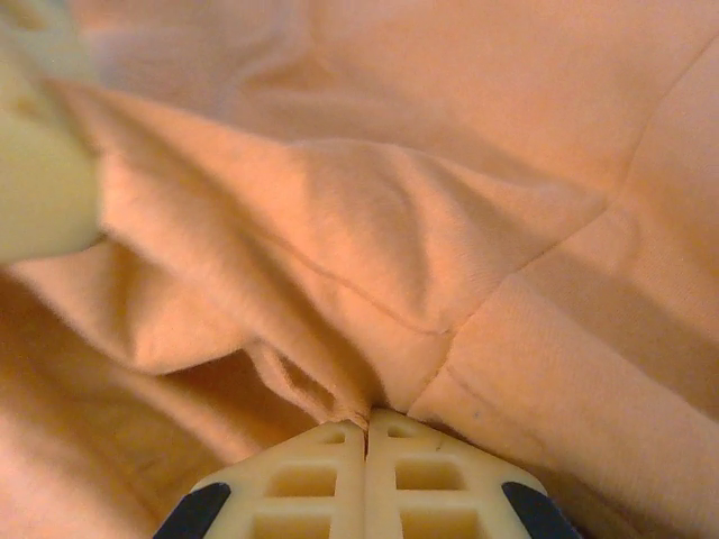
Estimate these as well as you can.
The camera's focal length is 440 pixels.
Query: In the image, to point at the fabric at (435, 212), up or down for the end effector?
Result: Shift up.
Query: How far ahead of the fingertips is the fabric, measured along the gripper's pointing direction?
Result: About 0.4 inches, forward only.
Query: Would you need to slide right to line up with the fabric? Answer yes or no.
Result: Yes
